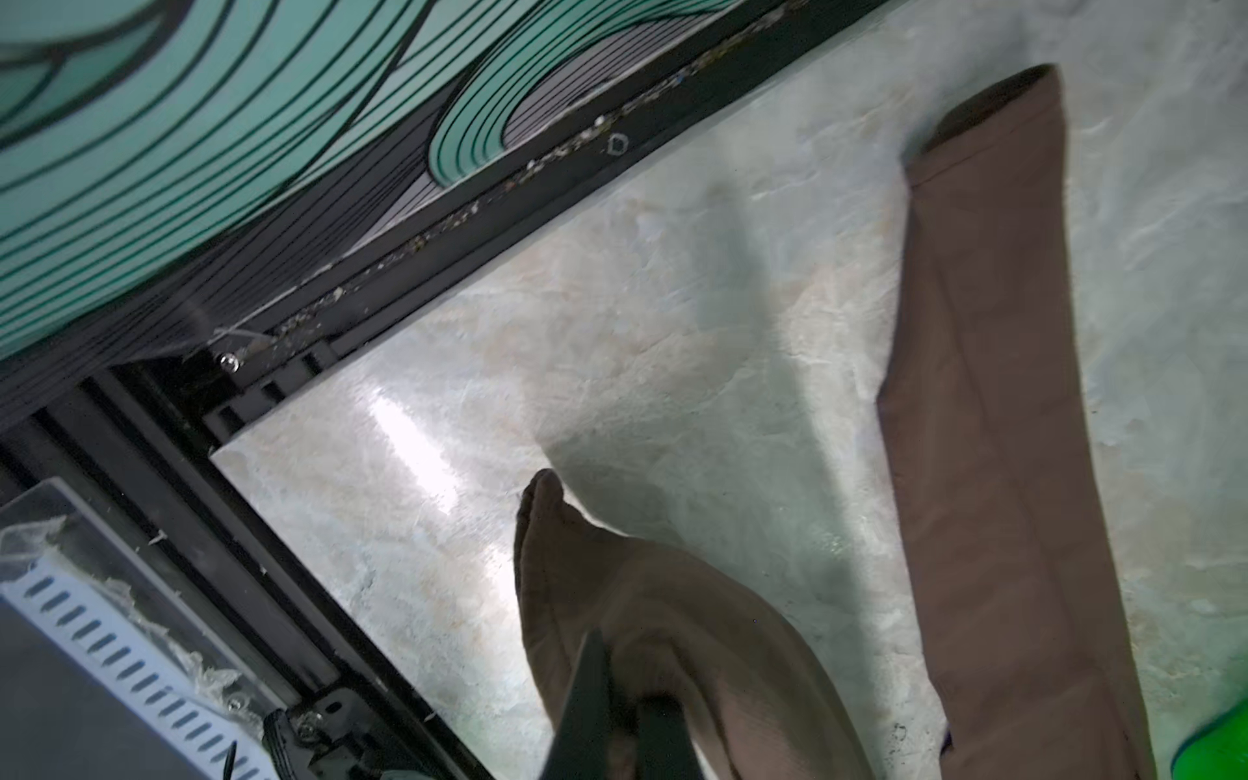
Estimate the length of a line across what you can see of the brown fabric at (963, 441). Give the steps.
Real size: about 14.1 cm
Opposite edges: (887, 452), (1084, 425)
Size in pixels = sqrt((1084 - 887)^2 + (452 - 425)^2) = 199 px
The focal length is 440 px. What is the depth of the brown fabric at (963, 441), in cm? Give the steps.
Distance = focal length * real size / size in pixels = 440 * 14.1 / 199 = 31.2 cm
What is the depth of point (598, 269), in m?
0.258
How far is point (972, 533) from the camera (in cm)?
33.0
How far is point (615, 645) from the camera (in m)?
0.089
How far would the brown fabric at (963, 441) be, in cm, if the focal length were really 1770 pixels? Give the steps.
Distance = focal length * real size / size in pixels = 1770 * 14.1 / 199 = 125.4 cm
